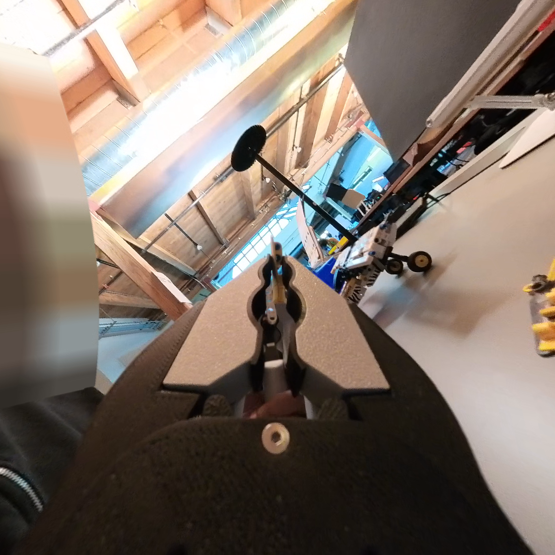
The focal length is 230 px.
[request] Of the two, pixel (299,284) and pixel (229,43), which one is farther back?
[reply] pixel (229,43)
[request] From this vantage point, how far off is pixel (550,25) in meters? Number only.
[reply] 1.03
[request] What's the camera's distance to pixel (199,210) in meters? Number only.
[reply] 4.90
